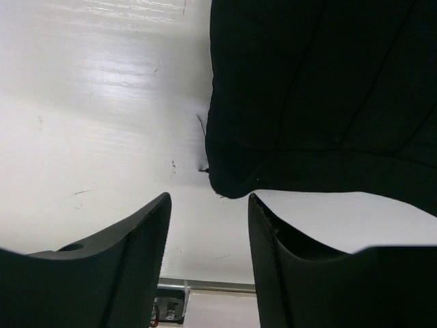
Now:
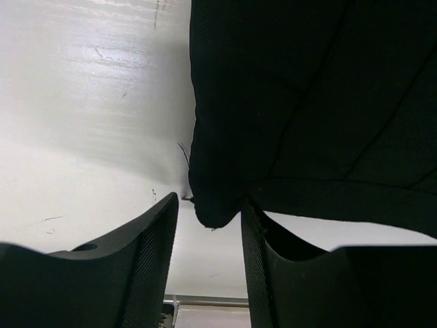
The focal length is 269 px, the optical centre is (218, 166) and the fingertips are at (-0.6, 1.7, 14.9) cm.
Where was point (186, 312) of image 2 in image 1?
[198, 297]
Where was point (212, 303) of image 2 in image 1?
[224, 289]
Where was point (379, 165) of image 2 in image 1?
[369, 132]
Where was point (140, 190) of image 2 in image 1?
[162, 161]
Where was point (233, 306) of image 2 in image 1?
[244, 292]
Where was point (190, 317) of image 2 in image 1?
[202, 303]
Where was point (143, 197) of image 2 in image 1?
[164, 168]
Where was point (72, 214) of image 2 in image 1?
[99, 187]
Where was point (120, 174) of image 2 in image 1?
[145, 145]
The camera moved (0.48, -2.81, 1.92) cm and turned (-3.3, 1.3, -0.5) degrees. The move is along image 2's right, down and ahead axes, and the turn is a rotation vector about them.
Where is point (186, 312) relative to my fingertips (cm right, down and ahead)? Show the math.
Match in image 1: (198, 297)
Lens distortion: small
Without the rotation = (198, 297) rotated by (3.3, -1.3, 0.5) degrees = (191, 278)
Shift in y = 278 - 312 = -34 px
Pixels from centre = 278 - 166 = 112 px
Depth = (focal length * move down - pixels from centre * move ahead) / shift = (269 * (-2.81) - 112 * 1.92) / (-34) = (-755.89 - 215.04) / (-34) = -970.93 / (-34) = 28.6 cm
Right of the camera ≈ -3.4 cm
Down from the camera ≈ 15.7 cm
From the fingertips = (right, down, depth) - fingertips = (-3.4, 15.7, 28.6) - (-0.6, 1.7, 14.9) = (-2.8, 14.0, 13.7) cm
Between the fingers? no
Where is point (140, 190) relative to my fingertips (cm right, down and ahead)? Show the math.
Match in image 1: (162, 161)
Lens distortion: small
Without the rotation = (162, 161) rotated by (3.3, -1.3, 0.5) degrees = (156, 145)
Shift in y = 145 - 190 = -45 px
Pixels from centre = 145 - 166 = -21 px
Depth = (focal length * move down - pixels from centre * move ahead) / shift = (269 * (-2.81) - (-21) * 1.92) / (-45) = (-755.89 - (-40.32)) / (-45) = -715.57 / (-45) = 15.9 cm
Right of the camera = (x - centre x) * depth / focal length = (140 - 218) * 15.9 / 269 = -4.6 cm
Down from the camera = (y - centre y) * depth / focal length = (190 - 166) * 15.9 / 269 = 1.4 cm
From the fingertips = (right, down, depth) - fingertips = (-4.6, 1.4, 15.9) - (-0.6, 1.7, 14.9) = (-4.0, -0.3, 1.0) cm
Between the fingers? maybe
